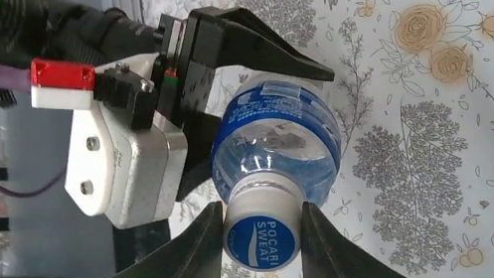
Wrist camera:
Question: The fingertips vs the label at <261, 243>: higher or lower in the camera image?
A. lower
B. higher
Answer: B

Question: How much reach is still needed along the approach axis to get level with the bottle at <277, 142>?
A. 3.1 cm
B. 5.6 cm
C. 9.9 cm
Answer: A

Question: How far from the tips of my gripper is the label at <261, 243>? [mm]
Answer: 16 mm

